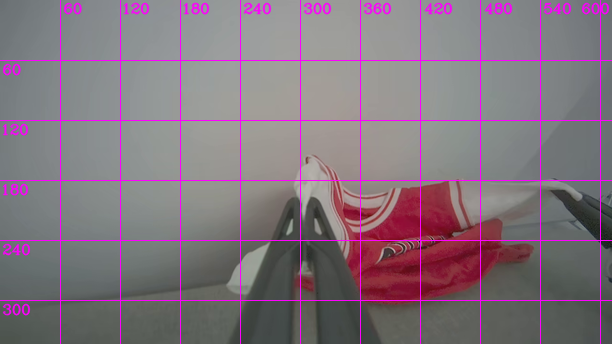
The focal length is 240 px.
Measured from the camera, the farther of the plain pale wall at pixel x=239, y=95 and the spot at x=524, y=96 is the spot at x=524, y=96.
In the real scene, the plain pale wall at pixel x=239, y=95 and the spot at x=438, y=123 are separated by 24.2 centimetres, point to point.
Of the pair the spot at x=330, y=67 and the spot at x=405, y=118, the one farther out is the spot at x=405, y=118.
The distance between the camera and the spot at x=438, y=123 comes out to 29.4 centimetres.
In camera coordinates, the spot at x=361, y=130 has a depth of 26.5 centimetres.
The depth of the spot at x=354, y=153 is 28.1 centimetres.
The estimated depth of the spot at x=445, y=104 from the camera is 27.9 centimetres.
